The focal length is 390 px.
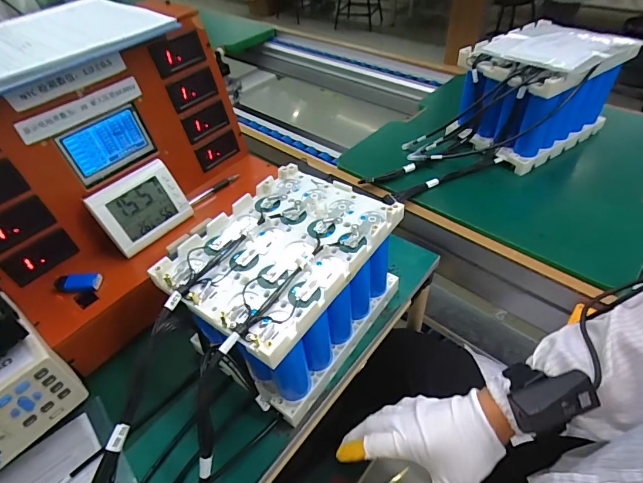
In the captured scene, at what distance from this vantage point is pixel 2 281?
0.476m

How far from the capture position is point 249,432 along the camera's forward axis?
442 millimetres

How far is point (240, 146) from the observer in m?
0.668

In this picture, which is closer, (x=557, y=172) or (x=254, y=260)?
(x=254, y=260)

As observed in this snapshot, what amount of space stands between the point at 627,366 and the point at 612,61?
21.32 inches

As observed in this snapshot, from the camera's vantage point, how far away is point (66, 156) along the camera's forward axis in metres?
0.492

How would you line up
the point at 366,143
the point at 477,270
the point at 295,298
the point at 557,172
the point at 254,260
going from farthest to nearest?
the point at 366,143, the point at 557,172, the point at 477,270, the point at 254,260, the point at 295,298

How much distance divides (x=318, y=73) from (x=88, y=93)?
86.7 centimetres

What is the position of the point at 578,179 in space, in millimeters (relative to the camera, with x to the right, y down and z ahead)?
(492, -119, 751)

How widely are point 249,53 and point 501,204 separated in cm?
102.4

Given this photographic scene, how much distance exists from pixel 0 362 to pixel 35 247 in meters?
0.159

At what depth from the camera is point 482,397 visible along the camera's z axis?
39.5 centimetres

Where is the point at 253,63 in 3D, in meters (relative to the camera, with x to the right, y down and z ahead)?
(-0.240, -0.632, 1.390)

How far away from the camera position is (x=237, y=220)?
48.3 cm

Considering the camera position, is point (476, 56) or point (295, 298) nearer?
point (295, 298)

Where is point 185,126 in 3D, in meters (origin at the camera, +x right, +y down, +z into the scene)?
(-0.204, -0.173, 0.587)

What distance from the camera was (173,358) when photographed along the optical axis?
1.695ft

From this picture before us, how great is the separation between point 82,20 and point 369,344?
56.5 centimetres

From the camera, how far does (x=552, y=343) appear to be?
38.4 cm

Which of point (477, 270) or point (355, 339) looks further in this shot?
point (477, 270)

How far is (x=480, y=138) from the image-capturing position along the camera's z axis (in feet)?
2.365

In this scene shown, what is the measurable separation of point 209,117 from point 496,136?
501 mm

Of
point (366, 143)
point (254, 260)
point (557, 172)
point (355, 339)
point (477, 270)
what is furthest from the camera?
point (366, 143)
